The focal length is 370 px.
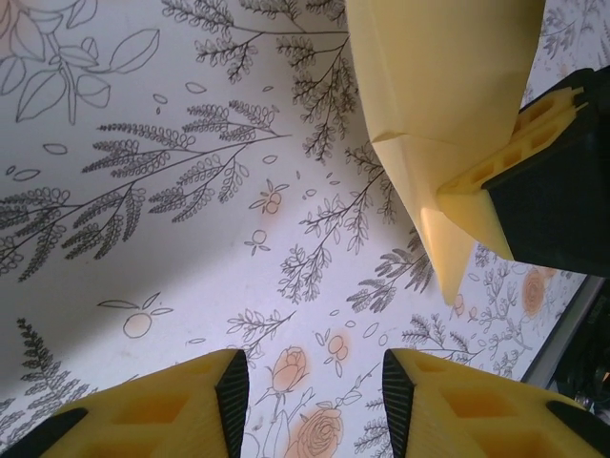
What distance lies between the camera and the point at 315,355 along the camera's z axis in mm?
164

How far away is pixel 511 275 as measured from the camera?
27.1 cm

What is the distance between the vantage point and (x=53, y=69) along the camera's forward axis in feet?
0.340

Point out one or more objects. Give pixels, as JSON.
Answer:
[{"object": "paper plane", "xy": [438, 86]}]

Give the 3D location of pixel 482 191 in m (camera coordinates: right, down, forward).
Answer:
(0.062, -0.014, 0.131)

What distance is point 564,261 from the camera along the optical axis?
0.132 meters

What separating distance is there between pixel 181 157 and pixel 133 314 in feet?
0.176

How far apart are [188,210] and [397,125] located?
0.077 m

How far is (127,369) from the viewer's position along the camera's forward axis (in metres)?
0.118

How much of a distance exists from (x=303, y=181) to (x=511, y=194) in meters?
0.078

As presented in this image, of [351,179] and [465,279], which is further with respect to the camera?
[465,279]

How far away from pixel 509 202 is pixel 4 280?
15.6cm

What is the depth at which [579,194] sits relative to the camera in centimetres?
11.5

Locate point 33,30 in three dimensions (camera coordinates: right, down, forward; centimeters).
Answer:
(-7.5, -5.5, 10.1)

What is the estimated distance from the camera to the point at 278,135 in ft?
0.488

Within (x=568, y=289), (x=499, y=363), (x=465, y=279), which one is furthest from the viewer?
(x=568, y=289)

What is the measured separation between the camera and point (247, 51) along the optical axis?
139mm

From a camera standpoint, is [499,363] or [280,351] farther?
[499,363]
